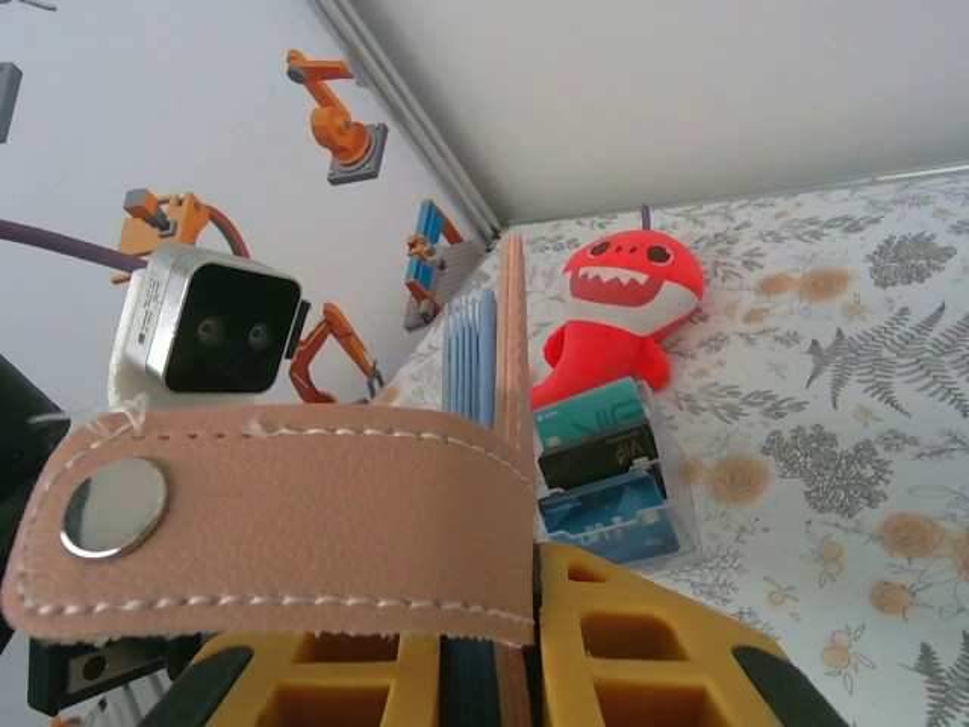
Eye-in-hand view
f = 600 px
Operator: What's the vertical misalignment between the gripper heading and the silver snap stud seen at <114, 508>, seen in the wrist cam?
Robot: up 3.7 centimetres
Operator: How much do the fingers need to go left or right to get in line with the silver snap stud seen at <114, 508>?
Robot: left 3.4 centimetres
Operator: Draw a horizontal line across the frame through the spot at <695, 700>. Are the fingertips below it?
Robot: no
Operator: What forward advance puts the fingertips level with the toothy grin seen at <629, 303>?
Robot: 41.0 centimetres
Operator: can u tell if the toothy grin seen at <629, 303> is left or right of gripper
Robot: right
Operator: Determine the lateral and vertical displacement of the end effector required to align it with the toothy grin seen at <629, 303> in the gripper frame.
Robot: right 12.1 centimetres, down 10.8 centimetres
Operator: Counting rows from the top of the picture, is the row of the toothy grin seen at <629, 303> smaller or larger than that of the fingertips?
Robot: smaller
